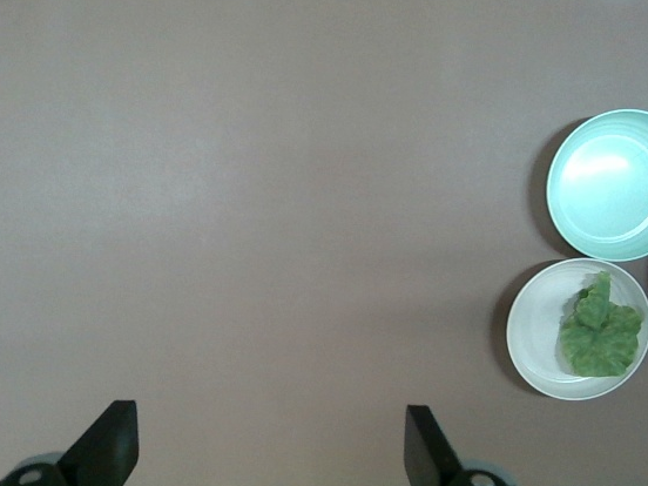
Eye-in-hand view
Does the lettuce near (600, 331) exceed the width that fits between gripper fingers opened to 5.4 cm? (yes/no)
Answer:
yes
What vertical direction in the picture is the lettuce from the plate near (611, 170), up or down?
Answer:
down
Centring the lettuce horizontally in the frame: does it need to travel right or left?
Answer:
left
